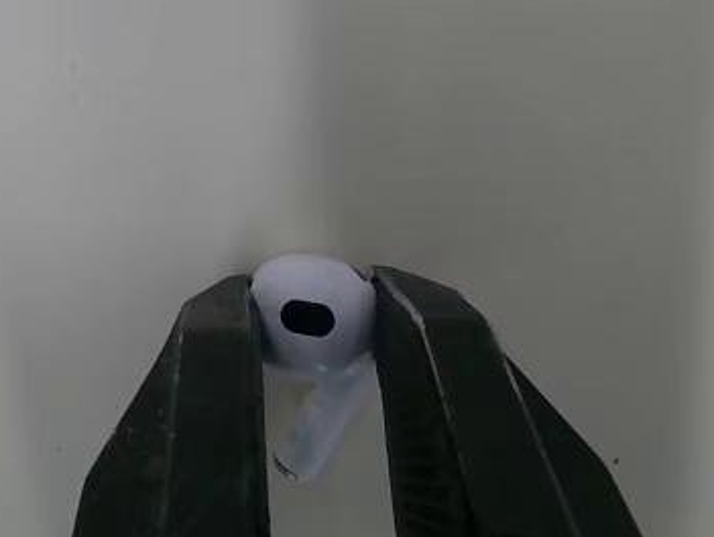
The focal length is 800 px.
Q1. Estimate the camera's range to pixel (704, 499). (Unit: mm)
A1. Roughly 119 mm.

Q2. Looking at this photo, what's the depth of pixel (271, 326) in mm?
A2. Roughly 89 mm.

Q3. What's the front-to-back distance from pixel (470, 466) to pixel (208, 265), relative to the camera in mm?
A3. Roughly 34 mm.

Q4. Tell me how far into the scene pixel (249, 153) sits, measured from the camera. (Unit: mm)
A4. Roughly 96 mm.

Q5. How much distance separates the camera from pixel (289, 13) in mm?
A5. Roughly 90 mm.

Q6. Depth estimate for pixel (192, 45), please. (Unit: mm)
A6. Roughly 90 mm.

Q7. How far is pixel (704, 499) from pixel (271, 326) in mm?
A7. Roughly 70 mm.

